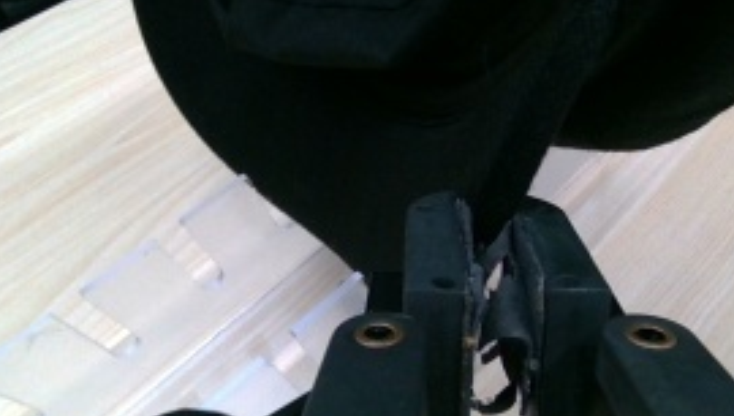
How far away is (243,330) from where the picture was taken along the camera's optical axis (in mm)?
269

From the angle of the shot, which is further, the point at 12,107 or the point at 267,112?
the point at 12,107

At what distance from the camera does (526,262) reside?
0.090 meters

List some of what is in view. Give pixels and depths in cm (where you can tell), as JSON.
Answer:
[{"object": "clear plastic slotted rack", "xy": [126, 308]}, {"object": "cloth", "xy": [400, 23], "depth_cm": 13.9}]

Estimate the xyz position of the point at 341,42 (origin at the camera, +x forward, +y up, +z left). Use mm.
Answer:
(136, 38, 6)

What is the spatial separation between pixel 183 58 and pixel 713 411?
20.1 centimetres

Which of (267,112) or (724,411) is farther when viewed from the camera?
(267,112)

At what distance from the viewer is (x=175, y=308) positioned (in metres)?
0.245

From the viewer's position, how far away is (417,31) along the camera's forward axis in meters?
0.137

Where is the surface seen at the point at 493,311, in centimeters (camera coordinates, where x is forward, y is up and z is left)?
(9.2, -1.6, -2.0)

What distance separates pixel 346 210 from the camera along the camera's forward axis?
0.197 m

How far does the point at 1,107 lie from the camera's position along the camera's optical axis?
1.313 ft

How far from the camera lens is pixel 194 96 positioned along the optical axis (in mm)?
222

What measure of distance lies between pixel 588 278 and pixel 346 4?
8.7 cm

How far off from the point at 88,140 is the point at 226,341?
175 millimetres

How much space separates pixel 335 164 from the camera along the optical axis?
0.193 metres

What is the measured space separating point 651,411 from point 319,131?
14.9cm

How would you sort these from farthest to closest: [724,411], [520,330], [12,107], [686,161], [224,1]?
[12,107] > [686,161] > [224,1] > [520,330] > [724,411]
